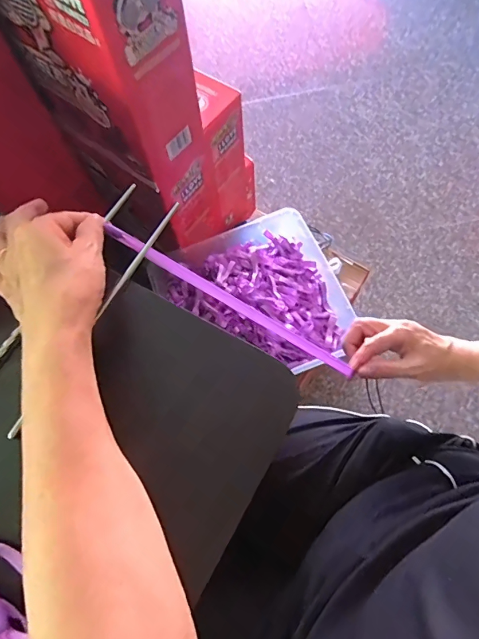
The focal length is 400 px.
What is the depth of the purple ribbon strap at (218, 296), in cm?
38.9
